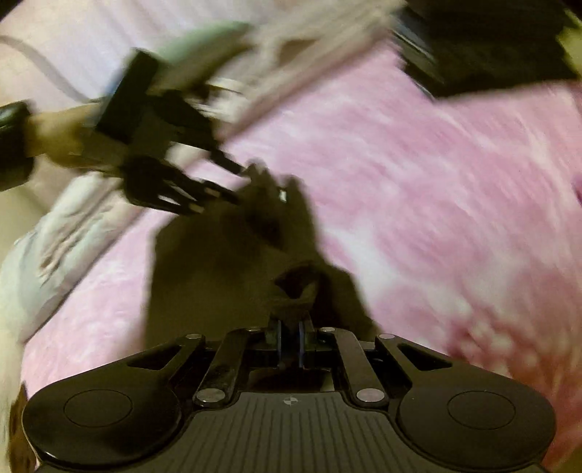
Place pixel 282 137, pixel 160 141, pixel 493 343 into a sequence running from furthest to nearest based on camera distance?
pixel 282 137
pixel 160 141
pixel 493 343

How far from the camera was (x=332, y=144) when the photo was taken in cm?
39.9

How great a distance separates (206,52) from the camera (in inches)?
19.09

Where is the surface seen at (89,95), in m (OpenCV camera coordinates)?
(-1.196, -0.964, 1.083)

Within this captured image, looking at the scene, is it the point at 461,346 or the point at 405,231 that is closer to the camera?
the point at 461,346

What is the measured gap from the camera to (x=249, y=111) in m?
0.56

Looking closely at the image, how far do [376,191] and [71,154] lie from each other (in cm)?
32.3

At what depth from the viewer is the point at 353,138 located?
384mm

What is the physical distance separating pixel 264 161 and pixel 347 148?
162mm

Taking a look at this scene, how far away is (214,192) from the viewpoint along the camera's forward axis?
0.878ft

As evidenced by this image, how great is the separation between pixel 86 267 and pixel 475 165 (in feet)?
2.91

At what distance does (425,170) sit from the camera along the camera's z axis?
0.28m

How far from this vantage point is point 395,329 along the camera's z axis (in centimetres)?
20.5

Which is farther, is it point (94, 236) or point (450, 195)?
point (94, 236)

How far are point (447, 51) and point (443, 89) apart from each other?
0.230 ft

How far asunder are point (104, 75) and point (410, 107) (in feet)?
5.44

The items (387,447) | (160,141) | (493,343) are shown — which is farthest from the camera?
(160,141)

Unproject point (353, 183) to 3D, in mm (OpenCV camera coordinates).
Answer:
(88, -89, 327)

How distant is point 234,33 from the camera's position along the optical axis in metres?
0.48

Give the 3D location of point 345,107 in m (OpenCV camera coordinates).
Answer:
(0.118, -0.285, 0.455)

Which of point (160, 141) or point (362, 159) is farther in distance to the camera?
point (362, 159)

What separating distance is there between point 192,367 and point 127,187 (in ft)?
0.59

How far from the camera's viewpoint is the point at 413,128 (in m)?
0.33
